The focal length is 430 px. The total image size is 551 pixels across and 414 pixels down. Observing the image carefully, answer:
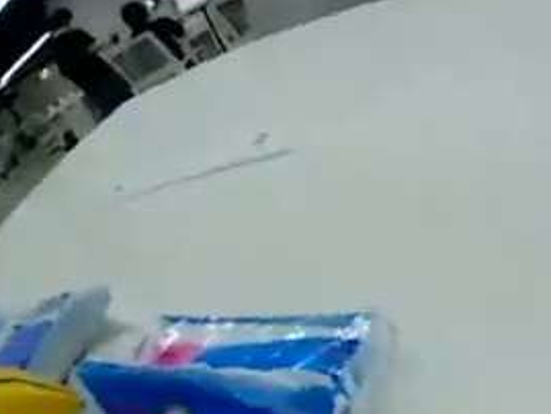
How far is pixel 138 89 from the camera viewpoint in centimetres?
313.3

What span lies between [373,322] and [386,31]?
0.50m

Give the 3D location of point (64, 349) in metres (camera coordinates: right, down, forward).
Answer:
(-0.133, 0.082, 0.233)

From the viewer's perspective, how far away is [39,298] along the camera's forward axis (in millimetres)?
376

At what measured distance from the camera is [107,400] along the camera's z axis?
16.8 cm

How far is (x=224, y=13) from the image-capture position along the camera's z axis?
229.6 centimetres

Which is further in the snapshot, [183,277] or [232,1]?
[232,1]

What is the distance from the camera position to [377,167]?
273mm

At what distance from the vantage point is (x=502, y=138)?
9.49 inches

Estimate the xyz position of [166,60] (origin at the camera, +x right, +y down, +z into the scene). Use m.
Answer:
(-0.785, -1.066, 2.895)

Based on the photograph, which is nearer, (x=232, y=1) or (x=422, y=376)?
(x=422, y=376)

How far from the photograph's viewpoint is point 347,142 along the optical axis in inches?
12.63

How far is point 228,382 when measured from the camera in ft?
0.47

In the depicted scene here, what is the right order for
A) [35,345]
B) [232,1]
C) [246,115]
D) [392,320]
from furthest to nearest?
[232,1]
[246,115]
[35,345]
[392,320]

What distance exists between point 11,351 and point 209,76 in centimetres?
66.2

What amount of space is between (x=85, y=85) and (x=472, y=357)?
396.1cm

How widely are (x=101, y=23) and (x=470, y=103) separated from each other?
5752 millimetres

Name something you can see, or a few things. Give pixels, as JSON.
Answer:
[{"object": "pouch", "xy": [39, 339]}]
